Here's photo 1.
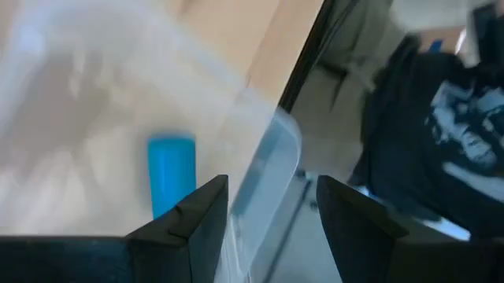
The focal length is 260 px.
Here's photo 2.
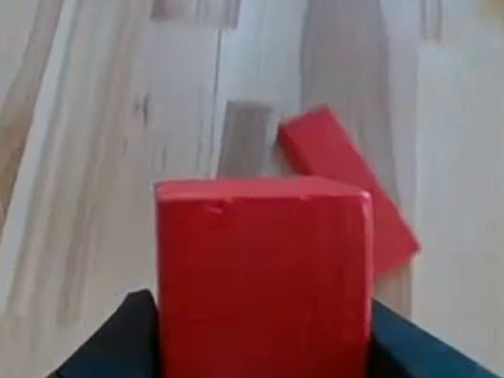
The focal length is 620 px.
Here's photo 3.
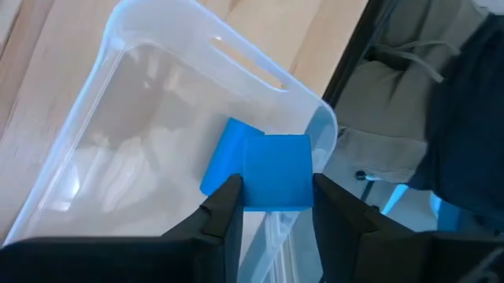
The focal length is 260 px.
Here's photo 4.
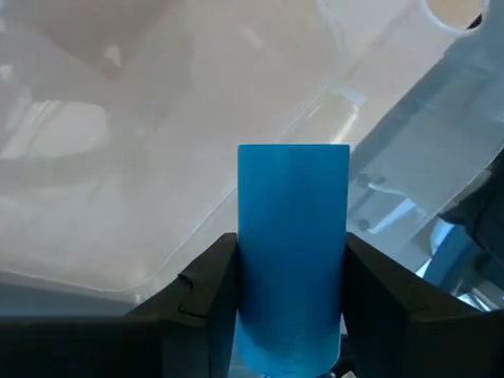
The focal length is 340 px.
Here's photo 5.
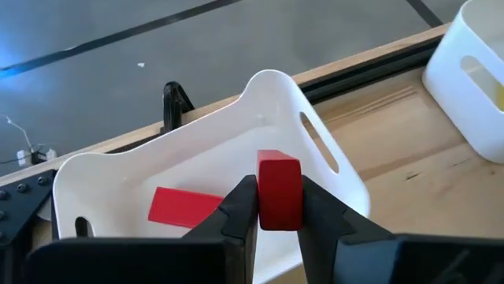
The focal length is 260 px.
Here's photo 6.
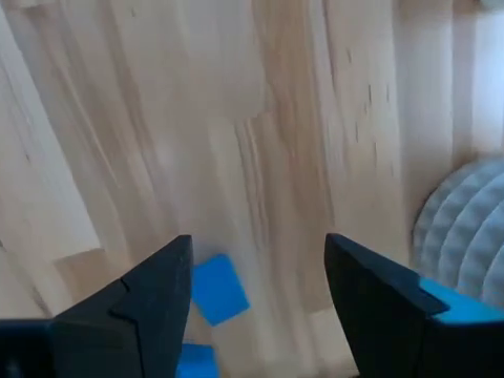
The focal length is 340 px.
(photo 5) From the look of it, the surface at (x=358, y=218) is 7.0 cm from the camera.
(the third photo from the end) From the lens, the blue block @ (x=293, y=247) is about 8.3 cm away.
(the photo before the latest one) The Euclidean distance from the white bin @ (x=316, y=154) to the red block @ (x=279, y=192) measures 13.8 cm.
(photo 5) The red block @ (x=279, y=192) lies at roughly 9.1 cm from the camera.
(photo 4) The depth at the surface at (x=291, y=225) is 8.3 cm.
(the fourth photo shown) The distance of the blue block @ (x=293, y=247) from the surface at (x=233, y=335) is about 3.4 cm.
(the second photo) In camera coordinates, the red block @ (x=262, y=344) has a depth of 8.3 cm.
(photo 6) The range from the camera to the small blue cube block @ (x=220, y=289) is 22.8 cm.
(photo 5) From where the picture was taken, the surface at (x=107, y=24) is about 167.5 cm away.
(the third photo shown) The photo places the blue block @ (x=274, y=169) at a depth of 10.6 cm.
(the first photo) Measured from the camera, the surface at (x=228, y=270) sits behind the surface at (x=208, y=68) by 4.9 cm.
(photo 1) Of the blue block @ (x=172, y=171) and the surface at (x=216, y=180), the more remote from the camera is the blue block @ (x=172, y=171).
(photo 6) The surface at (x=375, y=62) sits 23.0 cm from the camera.
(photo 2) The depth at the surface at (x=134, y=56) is 29.6 cm.
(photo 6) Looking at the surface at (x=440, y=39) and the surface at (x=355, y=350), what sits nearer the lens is the surface at (x=355, y=350).
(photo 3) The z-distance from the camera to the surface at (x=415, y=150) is 50.8 cm.
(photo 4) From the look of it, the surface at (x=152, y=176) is 16.7 cm from the camera.
